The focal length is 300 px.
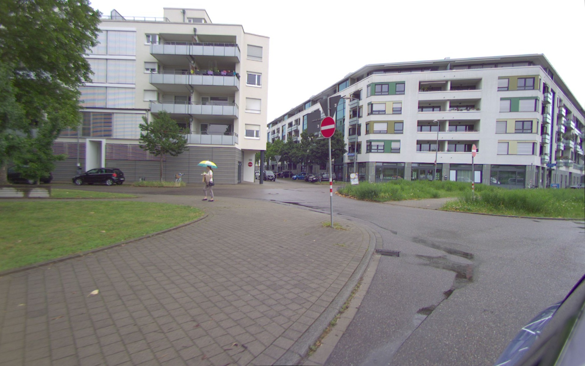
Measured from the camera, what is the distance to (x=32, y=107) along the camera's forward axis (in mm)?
17936

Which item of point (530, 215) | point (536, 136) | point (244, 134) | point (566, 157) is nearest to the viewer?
point (530, 215)

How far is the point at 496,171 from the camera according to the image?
4168 cm

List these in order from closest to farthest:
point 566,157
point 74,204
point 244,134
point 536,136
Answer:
point 74,204 < point 244,134 < point 536,136 < point 566,157

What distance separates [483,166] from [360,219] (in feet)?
132

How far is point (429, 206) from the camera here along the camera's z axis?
14570 mm

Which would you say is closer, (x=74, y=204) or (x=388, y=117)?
(x=74, y=204)

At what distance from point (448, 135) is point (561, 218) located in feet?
111

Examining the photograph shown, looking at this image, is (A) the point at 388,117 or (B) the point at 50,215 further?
(A) the point at 388,117

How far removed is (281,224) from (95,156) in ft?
97.6

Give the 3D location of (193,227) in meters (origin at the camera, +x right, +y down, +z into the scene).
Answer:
(-2.27, 1.10, 7.22)

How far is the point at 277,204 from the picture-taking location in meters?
14.2

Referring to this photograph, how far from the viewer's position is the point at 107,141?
2954 cm

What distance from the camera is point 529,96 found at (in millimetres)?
40240

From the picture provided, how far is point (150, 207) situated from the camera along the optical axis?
10.0 meters

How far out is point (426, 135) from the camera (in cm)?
4376

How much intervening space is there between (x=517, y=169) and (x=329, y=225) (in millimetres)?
43777

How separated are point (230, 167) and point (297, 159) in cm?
2672

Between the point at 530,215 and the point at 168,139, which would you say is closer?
the point at 530,215

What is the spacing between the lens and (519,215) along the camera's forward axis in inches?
485

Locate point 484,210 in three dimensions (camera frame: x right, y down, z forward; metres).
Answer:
(8.72, 1.32, 13.43)

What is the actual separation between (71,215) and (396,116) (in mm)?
43898

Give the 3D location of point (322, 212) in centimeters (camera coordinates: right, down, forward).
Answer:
(131, 125, 1180)
